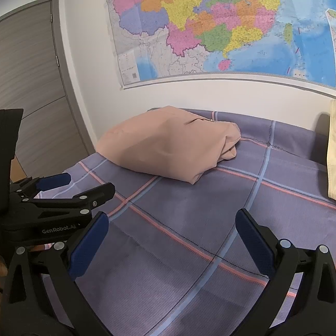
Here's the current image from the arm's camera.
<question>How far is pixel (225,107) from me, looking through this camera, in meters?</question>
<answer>0.362 m</answer>
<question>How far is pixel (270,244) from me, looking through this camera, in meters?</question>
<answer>0.066 m</answer>
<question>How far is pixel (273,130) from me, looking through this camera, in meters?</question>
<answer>0.292 m</answer>
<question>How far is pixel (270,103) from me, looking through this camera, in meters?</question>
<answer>0.273 m</answer>
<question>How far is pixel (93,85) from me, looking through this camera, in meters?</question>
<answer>0.790 m</answer>
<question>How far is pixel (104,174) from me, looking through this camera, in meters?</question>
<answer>0.331 m</answer>
